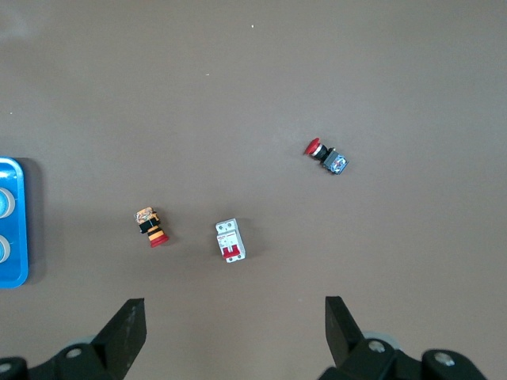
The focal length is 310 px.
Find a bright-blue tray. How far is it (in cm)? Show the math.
Position in the image: (13, 213)
Edge pixels: (14, 160), (14, 286)
Apparent span = 286 - 160 = 126 px
Real span ≈ 25.4 cm
Depth = focal length × real span / apparent span = 310 × 25.4 / 126 = 62.5 cm
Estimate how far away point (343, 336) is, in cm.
11.7
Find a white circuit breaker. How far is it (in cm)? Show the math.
Position in the image: (230, 237)
Edge pixels: (224, 221), (235, 260)
Apparent span = √((235 - 224)² + (260 - 221)²) = 41 px
Real span ≈ 7.6 cm
Depth = focal length × real span / apparent span = 310 × 7.6 / 41 = 57.5 cm
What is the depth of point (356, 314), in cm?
63.5
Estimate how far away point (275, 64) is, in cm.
59.9
